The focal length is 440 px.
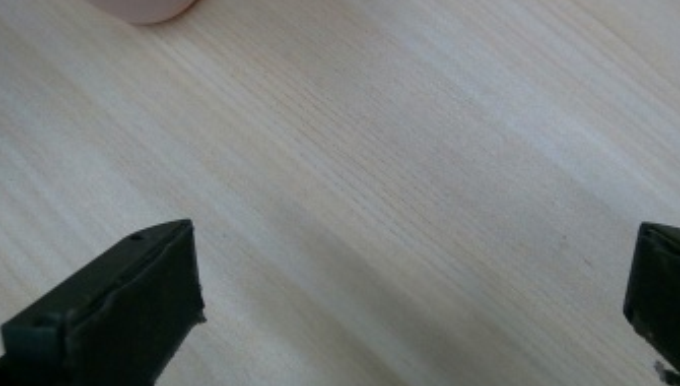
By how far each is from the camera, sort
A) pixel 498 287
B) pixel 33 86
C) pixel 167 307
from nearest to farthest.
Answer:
1. pixel 167 307
2. pixel 498 287
3. pixel 33 86

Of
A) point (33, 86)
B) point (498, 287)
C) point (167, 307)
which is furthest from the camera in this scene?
point (33, 86)

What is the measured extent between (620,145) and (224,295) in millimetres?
131

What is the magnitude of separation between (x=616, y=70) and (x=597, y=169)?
34mm

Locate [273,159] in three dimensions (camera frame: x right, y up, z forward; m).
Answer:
(-0.021, 0.010, 0.142)

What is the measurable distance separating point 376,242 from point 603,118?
0.082 metres

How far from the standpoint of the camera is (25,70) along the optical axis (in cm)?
15.7

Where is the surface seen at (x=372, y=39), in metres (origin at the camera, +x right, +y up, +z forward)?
(0.011, 0.050, 0.146)

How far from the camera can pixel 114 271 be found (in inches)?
2.72

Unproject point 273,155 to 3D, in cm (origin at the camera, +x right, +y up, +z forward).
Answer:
(-2.1, 1.2, 14.2)

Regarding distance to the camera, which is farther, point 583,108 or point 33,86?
point 33,86

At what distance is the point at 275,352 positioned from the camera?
0.131 meters

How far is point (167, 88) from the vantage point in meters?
0.150

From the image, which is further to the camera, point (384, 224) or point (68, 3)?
point (68, 3)

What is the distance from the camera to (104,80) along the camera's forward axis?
15.3cm

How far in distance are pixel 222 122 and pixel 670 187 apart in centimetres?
14.2

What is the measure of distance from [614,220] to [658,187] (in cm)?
1.8

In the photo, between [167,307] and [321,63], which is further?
[321,63]

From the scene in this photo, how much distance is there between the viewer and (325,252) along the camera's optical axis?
0.442ft

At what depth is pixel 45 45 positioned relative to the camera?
0.518 ft

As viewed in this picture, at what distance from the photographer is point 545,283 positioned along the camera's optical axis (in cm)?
12.6

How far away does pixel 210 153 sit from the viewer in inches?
5.70

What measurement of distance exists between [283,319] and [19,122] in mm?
110
